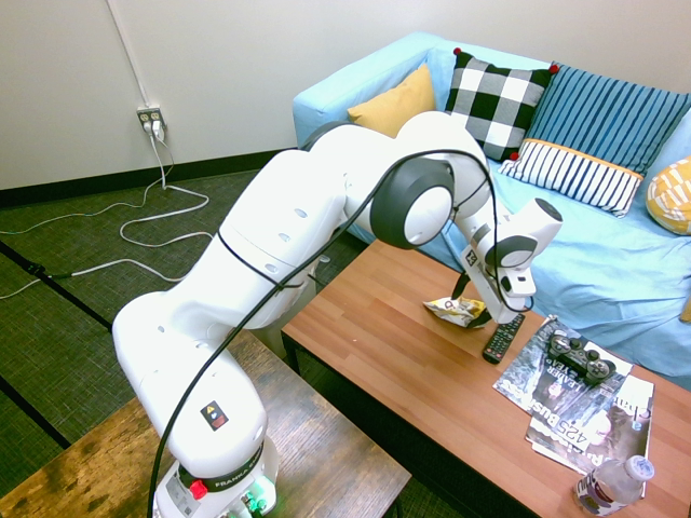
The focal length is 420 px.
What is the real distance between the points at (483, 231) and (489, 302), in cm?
21.3
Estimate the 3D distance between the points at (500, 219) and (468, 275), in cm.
25.5
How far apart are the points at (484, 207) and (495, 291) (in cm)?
36.4
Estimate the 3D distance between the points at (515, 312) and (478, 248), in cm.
19.1
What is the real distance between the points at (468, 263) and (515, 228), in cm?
24.1
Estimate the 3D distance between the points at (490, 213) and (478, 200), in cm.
23.0
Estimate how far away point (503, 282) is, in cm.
86.2
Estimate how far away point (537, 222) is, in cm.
77.4
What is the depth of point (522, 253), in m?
0.772
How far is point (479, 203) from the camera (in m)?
0.583
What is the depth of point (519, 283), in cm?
85.5
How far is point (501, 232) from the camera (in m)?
0.760
